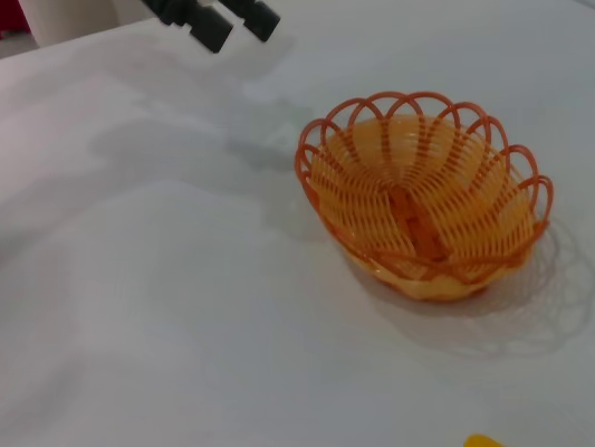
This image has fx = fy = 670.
[request] Compute the depth of point 239,253 in camera coordinates. Measure in m.
[reply] 0.411 meters
[request] I want to know how far point 474,184 is from point 363,70. Measure in m.
[reply] 0.219 meters
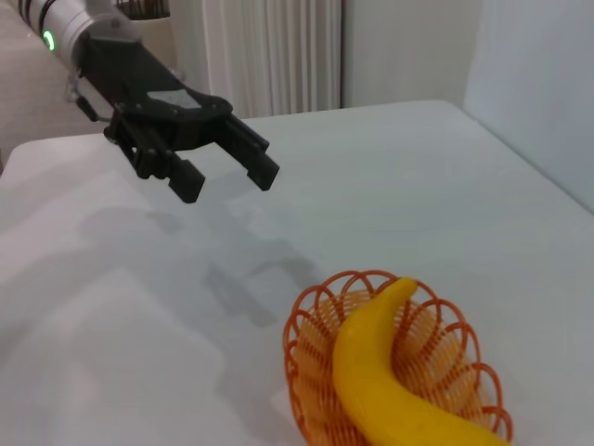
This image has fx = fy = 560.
[request] Compute the depth of point 455,186 in camera coordinates. Measure in m.
[reply] 0.598 meters
[request] I want to know how far point 225,295 is from point 226,304. Measure in m.
[reply] 0.011 meters
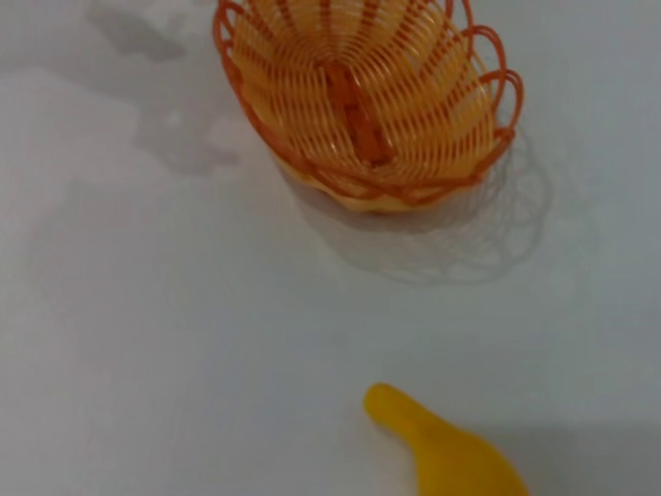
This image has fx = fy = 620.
[request] Compute the depth of point 333,135 in camera coordinates. Measure in m.
[reply] 0.303 meters
[request] I want to know how far point 167,235 is from point 66,389. Measure in m.
[reply] 0.077 meters
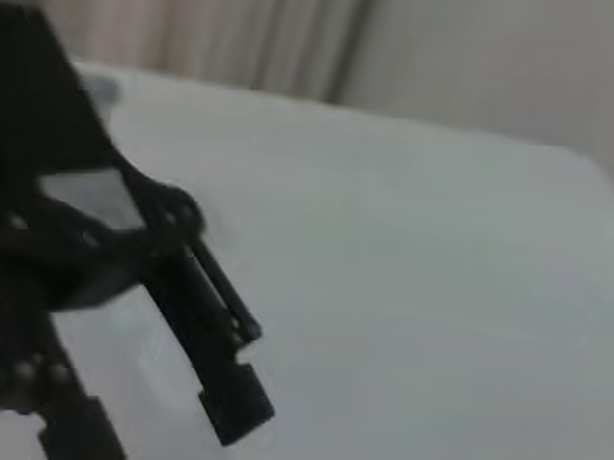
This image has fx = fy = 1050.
[request] Compute the depth of point 406,132 in camera coordinates. Measure in m.
[reply] 0.687 meters
[request] I want to know how far point 602,438 is from point 609,13. Measure in m.
[reply] 0.460 meters
